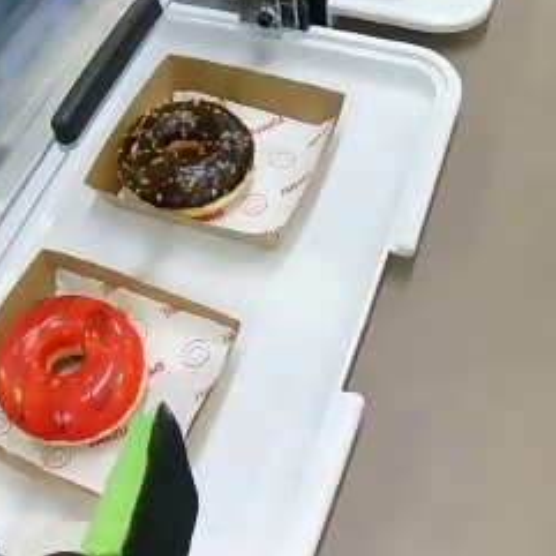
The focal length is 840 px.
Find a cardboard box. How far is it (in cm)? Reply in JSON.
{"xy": [305, 104], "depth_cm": 59.2}
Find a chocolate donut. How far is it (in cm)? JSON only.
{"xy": [188, 153], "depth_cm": 54.6}
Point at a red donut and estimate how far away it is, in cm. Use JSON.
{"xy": [70, 358], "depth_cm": 45.9}
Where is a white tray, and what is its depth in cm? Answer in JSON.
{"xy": [275, 434], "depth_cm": 45.0}
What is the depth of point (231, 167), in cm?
54.1
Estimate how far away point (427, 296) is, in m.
0.516
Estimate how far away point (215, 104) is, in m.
0.572
